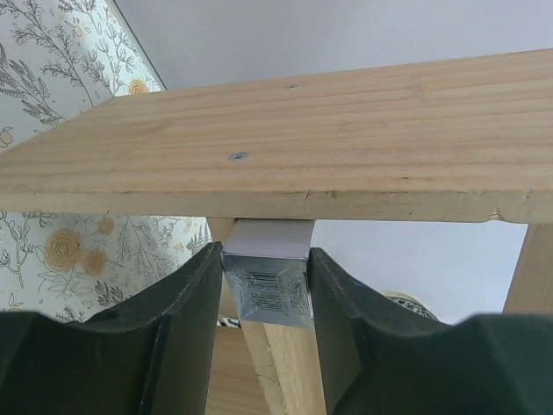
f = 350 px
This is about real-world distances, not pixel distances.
distance from the spot at (35, 151) to the spot at (177, 304) is roughly 23.6 cm
The spot at (17, 97) appears at a camera distance of 26.9 cm.
Of the spot at (177, 304) and the spot at (394, 114), the more distant from the viewpoint is the spot at (394, 114).
The spot at (317, 209) is at a depth of 14.3 cm.
From the look of it, the spot at (290, 308) is 15.4 cm from the camera.
The camera sees the spot at (35, 151) at a depth of 24.8 cm.
Between the spot at (290, 308) and the spot at (394, 114), the distance is 12.1 cm.
